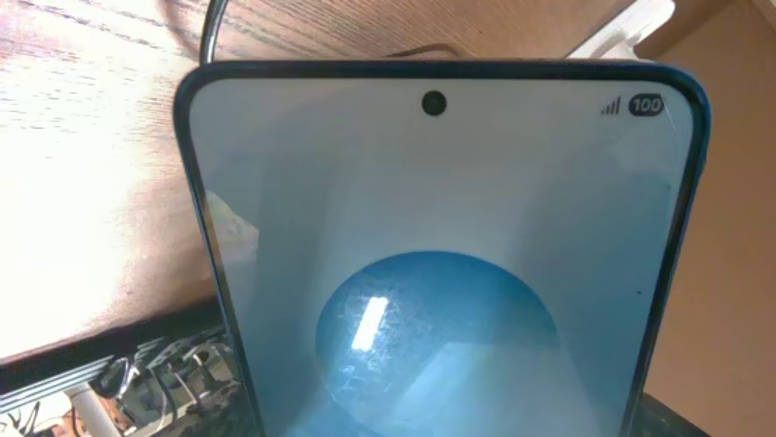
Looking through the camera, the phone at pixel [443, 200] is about 7.1 cm away.
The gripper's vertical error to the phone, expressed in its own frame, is 4.8 cm up.
